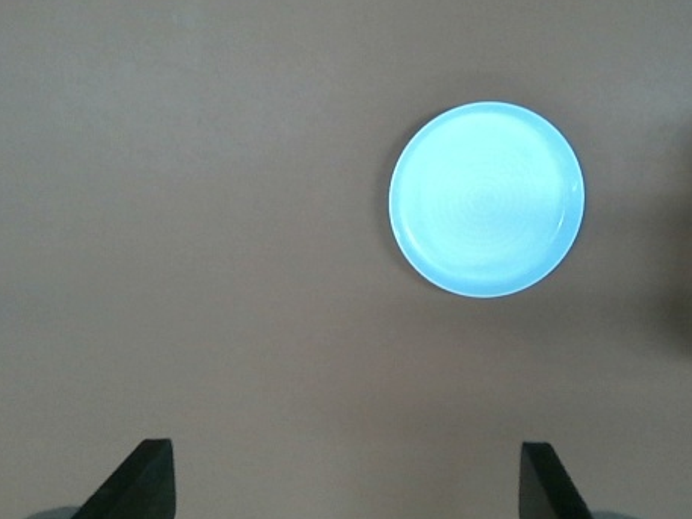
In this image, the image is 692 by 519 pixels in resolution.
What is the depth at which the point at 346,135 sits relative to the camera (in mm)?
564

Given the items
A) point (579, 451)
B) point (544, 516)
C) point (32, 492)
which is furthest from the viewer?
point (32, 492)

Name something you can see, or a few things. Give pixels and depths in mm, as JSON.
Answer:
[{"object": "empty light blue plate", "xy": [488, 198], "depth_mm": 561}]

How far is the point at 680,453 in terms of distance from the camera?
0.60 metres

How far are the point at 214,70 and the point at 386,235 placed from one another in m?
0.23

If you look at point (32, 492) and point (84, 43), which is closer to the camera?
point (84, 43)

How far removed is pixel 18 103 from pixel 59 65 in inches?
2.15

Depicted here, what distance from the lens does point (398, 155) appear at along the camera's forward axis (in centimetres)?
56.4

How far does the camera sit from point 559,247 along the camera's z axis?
0.56 meters

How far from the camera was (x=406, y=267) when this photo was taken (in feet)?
1.92

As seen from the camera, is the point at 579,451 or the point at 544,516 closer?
the point at 544,516

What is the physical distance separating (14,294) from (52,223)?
85 millimetres

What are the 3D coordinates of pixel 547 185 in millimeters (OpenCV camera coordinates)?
(194, -72, 554)

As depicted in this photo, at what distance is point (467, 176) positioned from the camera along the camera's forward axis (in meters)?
0.56

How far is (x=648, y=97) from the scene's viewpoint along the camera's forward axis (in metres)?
0.54

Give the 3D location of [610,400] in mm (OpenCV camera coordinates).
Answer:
(278, 148, 598)

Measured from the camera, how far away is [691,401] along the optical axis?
594mm

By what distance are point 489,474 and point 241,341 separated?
29.9 cm
